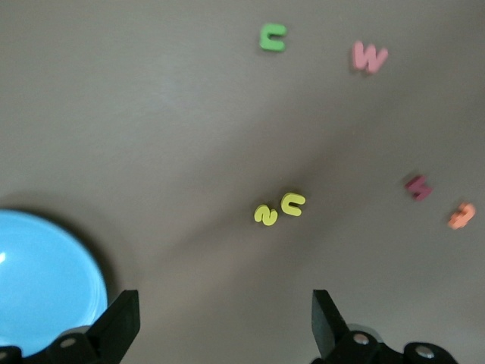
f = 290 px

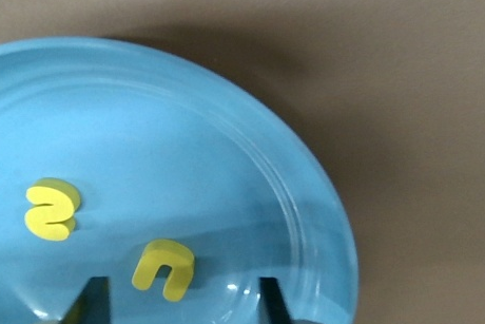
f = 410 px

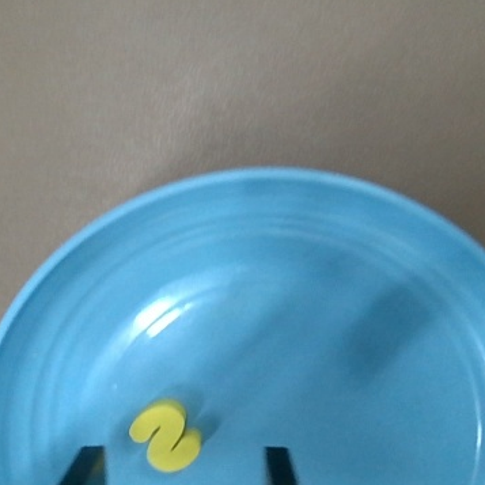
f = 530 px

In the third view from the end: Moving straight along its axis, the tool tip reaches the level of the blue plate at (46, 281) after 6.2 inches.
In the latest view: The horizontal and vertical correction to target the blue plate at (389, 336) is 2.7 inches to the right and 1.6 inches up.
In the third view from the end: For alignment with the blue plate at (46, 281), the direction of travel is left.
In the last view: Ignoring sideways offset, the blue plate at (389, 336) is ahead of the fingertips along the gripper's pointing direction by 0.8 inches.
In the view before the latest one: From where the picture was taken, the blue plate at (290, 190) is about 5.9 inches away.
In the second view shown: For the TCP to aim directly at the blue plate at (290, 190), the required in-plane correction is 1.6 inches to the right and 1.8 inches up.
